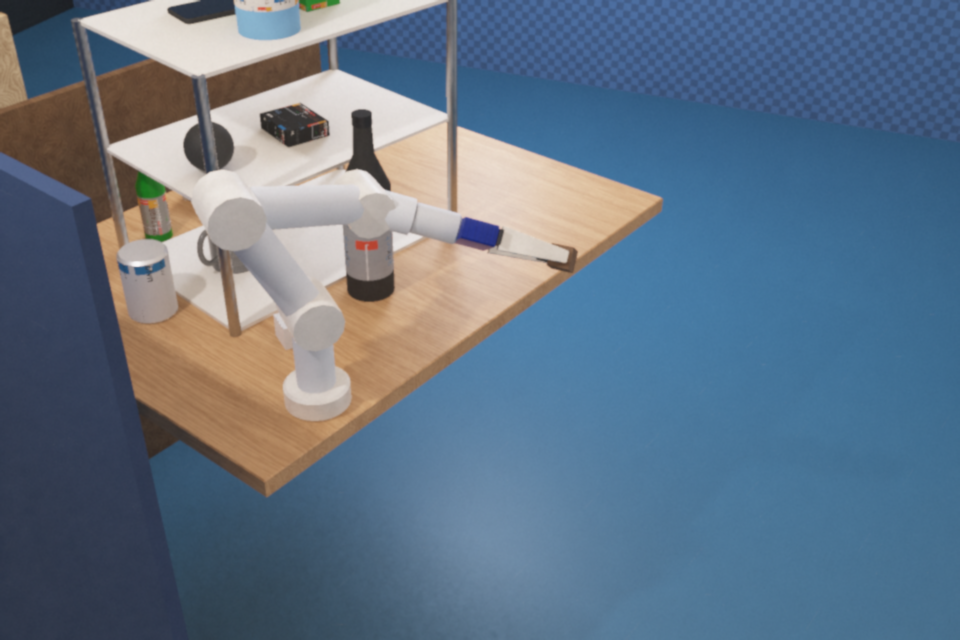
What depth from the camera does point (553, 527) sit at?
227.1cm

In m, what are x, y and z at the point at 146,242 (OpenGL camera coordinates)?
(-0.500, 0.116, -1.580)

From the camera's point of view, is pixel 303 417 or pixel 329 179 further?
pixel 329 179

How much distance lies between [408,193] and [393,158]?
0.494ft

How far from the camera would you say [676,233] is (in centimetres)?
332.4

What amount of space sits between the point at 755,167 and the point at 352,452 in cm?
197.8

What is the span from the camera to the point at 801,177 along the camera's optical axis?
3.657 meters

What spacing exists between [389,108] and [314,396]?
58.6cm

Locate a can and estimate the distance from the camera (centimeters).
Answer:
(147,281), 155.0 centimeters

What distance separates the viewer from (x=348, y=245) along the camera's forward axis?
5.278ft

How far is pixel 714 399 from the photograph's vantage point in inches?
103.93

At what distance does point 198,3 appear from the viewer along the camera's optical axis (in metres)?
1.557

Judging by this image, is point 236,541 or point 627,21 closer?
point 236,541

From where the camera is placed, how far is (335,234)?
5.950 ft

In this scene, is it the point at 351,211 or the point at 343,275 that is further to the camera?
the point at 343,275

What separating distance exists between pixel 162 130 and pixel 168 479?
98.1cm

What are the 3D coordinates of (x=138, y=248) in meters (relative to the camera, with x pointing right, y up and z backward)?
(-0.508, 0.106, -1.565)

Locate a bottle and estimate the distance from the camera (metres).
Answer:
(153,208), 1.757 metres

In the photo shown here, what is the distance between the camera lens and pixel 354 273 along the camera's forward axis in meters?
1.630
